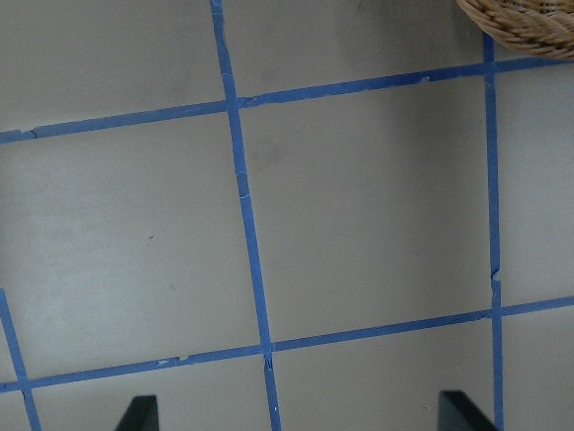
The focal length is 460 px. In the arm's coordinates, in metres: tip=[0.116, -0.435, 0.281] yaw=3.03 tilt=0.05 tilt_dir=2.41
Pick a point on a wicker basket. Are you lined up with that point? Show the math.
Wicker basket: pixel (534, 27)
Where the gripper would land: (261, 255)
Error right in the picture ≈ 0.218 m
Error up in the picture ≈ 0.188 m
Picture right, in the arm's axes = (cos(yaw), sin(yaw)) = (cos(3.03), sin(3.03)) = (-0.994, 0.111)
Picture up, in the arm's axes = (-sin(yaw), cos(yaw)) = (-0.111, -0.994)
Move = error right × picture right + error up × picture up = 0.218 × (-0.994, 0.111) + 0.188 × (-0.111, -0.994) = (-0.238, -0.163) m
Target = tip + move = (0.116, -0.435) + (-0.238, -0.163) = (-0.122, -0.598) m
Distance to move = √((-0.238)² + (-0.163)²) = 0.288 m
Lined up (within 0.02 m)? 0.288 ≥ 0.02, so no
